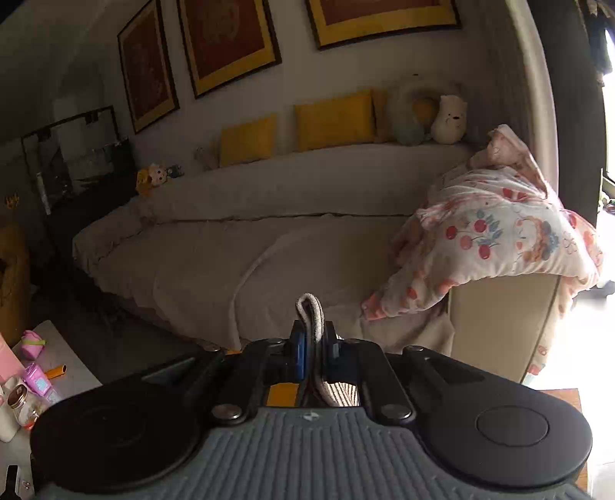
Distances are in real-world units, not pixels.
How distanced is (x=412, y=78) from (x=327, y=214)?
681 mm

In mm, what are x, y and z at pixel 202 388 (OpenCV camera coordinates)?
(-27, 32, 63)

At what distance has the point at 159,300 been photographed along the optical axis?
1.09 meters

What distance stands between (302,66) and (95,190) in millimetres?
1924

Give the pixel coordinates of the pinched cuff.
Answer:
[310,312]

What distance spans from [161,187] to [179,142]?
356 mm

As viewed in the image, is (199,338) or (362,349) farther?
(199,338)

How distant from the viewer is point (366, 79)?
3.650ft

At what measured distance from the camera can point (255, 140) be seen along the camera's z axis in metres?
1.43

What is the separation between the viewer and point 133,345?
1.39m

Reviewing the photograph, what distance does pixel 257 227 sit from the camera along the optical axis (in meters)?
1.27

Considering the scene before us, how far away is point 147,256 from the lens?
1.34 metres

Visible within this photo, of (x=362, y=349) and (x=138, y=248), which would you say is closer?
(x=362, y=349)

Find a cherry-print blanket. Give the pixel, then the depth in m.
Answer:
[488,239], 0.415 m

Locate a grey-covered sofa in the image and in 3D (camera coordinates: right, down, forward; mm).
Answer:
(238, 246), at (-288, -59, 1123)

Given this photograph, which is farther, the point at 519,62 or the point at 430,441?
the point at 519,62

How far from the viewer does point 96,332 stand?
1.55 metres

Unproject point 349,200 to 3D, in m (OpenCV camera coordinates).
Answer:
(0.164, -0.262, 1.212)

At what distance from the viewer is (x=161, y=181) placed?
187.9 centimetres

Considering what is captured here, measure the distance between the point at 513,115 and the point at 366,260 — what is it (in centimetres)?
68.3
